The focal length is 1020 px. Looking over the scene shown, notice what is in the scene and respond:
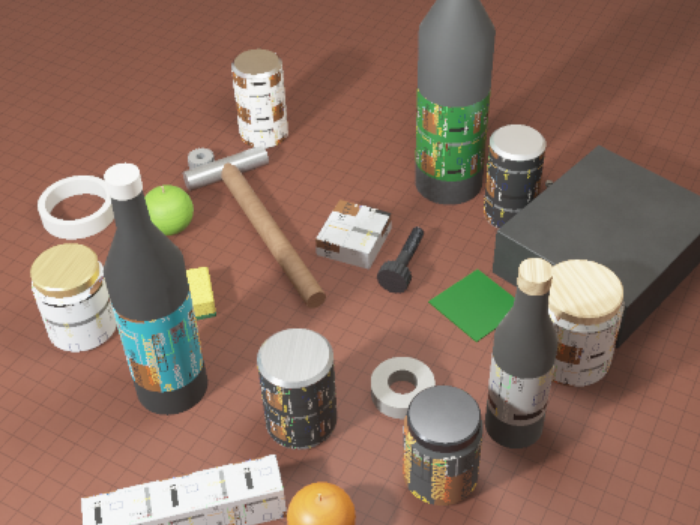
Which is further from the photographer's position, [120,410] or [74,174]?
[74,174]

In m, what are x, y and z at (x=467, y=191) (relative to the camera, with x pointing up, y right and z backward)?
(0.090, 0.149, -1.284)

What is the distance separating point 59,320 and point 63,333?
22 mm

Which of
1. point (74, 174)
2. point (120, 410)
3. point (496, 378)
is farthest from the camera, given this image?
point (74, 174)

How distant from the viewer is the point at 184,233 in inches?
49.98

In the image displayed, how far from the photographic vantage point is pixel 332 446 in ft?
3.430

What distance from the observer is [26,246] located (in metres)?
1.260

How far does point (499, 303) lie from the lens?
3.843 ft

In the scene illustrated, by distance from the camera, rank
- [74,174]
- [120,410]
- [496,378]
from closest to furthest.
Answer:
[496,378]
[120,410]
[74,174]

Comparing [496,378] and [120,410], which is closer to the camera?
[496,378]

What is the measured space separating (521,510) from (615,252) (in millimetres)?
315

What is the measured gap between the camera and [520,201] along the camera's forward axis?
1217mm

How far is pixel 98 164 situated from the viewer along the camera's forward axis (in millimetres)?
1367

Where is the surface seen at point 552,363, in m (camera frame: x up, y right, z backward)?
(-0.095, 0.190, -0.956)

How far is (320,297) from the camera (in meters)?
1.169

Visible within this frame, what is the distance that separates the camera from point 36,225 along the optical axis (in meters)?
1.286

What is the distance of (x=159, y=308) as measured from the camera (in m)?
0.963

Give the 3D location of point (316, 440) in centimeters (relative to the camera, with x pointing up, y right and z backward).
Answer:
(-17.9, -3.4, -103.4)

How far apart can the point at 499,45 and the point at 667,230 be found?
1.660 ft

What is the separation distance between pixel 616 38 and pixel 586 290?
660 millimetres

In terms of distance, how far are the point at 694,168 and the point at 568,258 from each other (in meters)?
0.320

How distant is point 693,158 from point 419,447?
2.116ft
